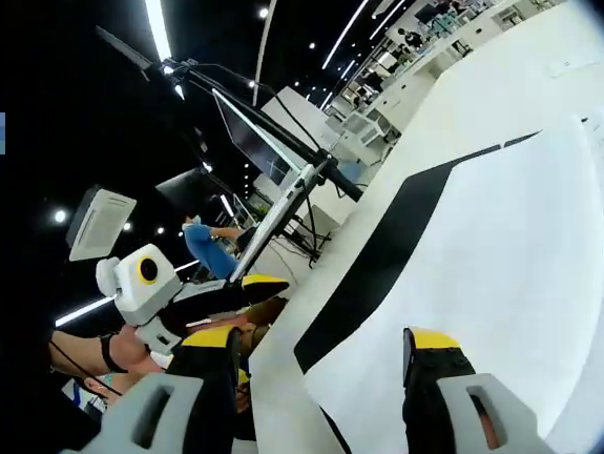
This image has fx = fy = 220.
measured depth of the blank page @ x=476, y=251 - 12.8 cm
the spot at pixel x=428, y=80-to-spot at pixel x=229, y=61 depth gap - 76.6 cm
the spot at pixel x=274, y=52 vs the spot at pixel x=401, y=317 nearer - The spot at pixel x=401, y=317
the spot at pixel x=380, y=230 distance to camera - 30.4 cm
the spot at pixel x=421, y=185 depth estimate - 27.8 cm
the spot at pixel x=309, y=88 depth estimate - 454.1 cm
